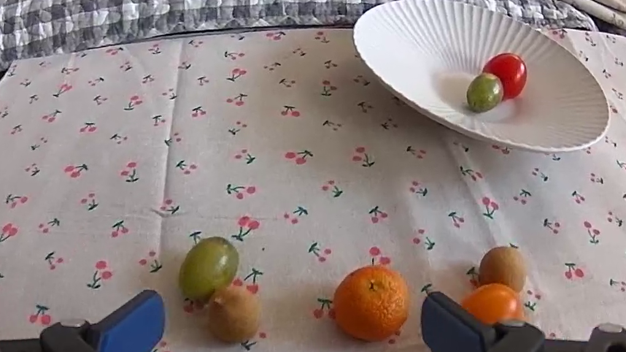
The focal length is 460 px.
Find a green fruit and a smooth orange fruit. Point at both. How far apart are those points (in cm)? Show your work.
Green fruit: at (209, 265), depth ≈ 22.0 cm
Smooth orange fruit: at (369, 307), depth ≈ 20.3 cm
Offset in the image plane ≈ 7.8 cm
Depth offset = 22.0 − 20.3 = 1.7 cm
Distance = √(offset in the image plane² + depth offset²) = √(7.8² + 1.7²) = 8.0 cm
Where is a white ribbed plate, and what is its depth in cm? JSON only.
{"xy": [424, 47], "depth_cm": 37.3}
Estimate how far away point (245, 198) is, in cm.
27.9
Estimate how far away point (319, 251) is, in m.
0.25
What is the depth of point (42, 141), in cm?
31.1
